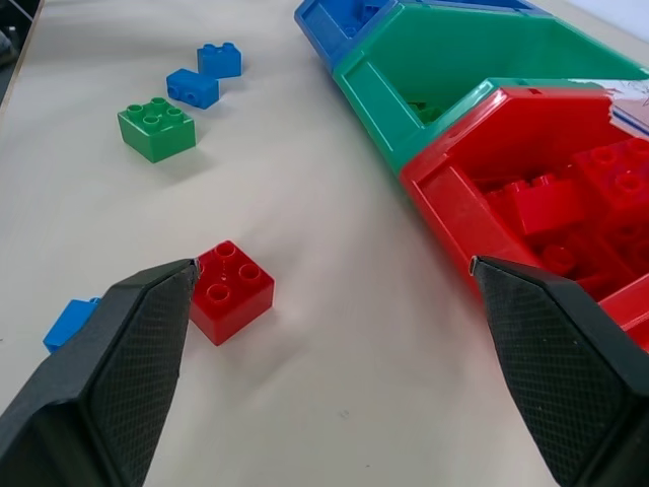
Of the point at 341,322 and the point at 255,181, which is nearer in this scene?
the point at 341,322

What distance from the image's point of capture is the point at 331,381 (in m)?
0.16

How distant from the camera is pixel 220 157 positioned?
9.83 inches

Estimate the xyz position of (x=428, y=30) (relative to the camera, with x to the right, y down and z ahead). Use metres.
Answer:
(0.077, -0.147, 0.277)

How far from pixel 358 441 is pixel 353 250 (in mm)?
95

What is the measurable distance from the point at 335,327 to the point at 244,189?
0.333 feet

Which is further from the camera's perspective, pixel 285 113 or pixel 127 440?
pixel 285 113

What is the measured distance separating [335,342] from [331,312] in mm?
15

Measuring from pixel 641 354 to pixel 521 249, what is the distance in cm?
11.8

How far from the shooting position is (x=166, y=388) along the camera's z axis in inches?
3.13

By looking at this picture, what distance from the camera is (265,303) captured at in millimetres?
172

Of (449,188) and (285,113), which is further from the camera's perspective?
(285,113)

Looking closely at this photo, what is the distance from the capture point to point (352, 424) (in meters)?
0.15

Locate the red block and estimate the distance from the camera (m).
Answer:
(230, 290), 0.158 m

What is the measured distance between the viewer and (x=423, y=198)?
204 mm

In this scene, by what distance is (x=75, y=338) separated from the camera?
6.3 centimetres

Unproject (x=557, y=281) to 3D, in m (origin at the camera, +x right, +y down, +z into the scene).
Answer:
(0.047, 0.008, 0.078)

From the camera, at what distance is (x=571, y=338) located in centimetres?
6.6
